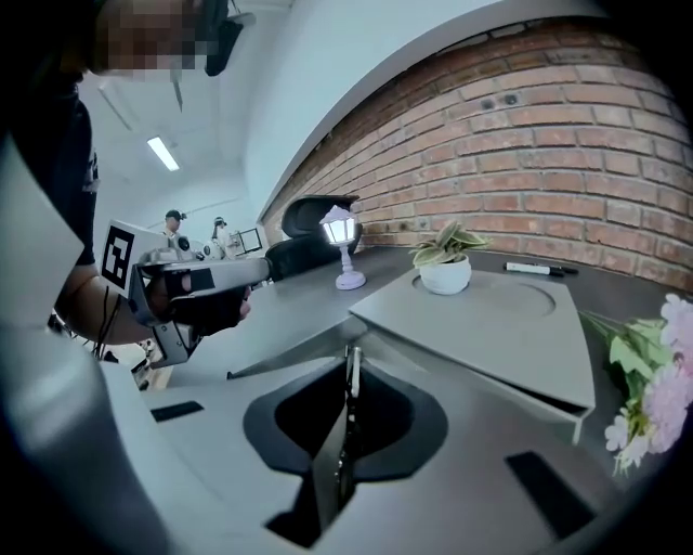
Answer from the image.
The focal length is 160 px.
- Tell me how far into the scene the small potted plant near (x=444, y=274) sits, measured from the camera.
(A) 31.3 cm (B) 15.7 cm
- B
- Which has the lower depth value, the surface at (x=383, y=186) or the surface at (x=270, y=228)?
(A) the surface at (x=270, y=228) (B) the surface at (x=383, y=186)
- B
- How much is the distance from the surface at (x=410, y=193) to the small potted plant near (x=444, y=274)?
(A) 25.6 cm (B) 52.6 cm
- B
- how far between the surface at (x=293, y=259) and the surface at (x=383, y=186)
(A) 89.8 cm (B) 48.2 cm (C) 25.9 cm
- B
- What's the length of the vector from the surface at (x=270, y=228) to the surface at (x=315, y=244)?
(A) 414.2 cm (B) 139.7 cm (C) 200.7 cm (D) 288.3 cm
- D
